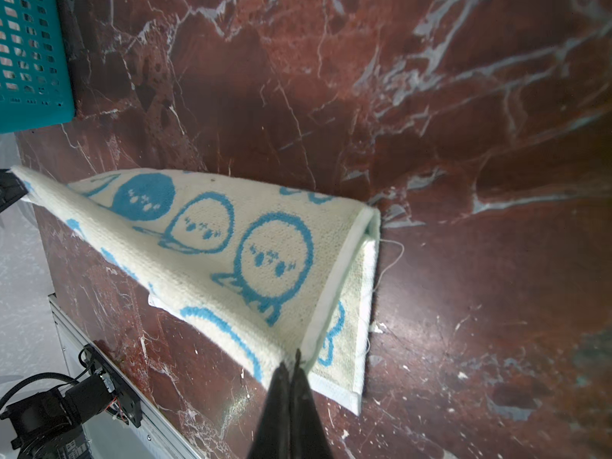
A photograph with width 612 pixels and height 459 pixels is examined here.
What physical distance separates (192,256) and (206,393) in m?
0.248

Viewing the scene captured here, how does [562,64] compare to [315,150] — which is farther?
[315,150]

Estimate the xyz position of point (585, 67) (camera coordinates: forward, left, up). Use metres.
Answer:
(0.104, -0.102, 0.056)

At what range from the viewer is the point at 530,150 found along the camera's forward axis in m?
0.117

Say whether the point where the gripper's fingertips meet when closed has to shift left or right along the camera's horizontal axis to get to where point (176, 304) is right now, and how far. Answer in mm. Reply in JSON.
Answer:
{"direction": "left", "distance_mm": 55}

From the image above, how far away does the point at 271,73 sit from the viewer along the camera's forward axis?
16.5cm

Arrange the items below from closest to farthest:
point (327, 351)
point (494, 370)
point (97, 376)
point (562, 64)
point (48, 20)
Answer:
1. point (562, 64)
2. point (494, 370)
3. point (327, 351)
4. point (48, 20)
5. point (97, 376)

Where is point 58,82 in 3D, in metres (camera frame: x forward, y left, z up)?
(0.280, 0.288, 0.161)

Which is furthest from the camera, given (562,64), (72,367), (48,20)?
(72,367)

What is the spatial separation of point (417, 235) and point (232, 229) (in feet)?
0.340

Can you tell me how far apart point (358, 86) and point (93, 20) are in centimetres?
28.9

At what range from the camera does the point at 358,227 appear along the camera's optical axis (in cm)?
13.2

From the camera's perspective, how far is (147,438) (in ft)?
1.453

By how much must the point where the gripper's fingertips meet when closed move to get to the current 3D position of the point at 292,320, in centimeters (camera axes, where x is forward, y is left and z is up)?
(1.6, -0.2, 1.5)

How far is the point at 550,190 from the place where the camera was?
0.383 ft

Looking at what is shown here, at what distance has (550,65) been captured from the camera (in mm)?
108

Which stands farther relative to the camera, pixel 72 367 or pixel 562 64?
pixel 72 367

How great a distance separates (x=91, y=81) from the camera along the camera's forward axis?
0.897ft

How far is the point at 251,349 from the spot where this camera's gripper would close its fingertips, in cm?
1.6

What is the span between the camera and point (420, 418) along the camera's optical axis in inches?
6.77

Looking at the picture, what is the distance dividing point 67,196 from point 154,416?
0.415m

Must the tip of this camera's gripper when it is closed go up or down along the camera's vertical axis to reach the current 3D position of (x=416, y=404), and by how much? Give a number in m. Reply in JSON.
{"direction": "down", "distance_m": 0.054}

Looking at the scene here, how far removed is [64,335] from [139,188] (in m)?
0.694

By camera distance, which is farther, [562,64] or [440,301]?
[440,301]

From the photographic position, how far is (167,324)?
1.035 feet

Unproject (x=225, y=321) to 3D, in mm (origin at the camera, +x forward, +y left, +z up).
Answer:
(109, 35, -37)

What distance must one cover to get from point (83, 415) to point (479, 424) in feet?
1.929
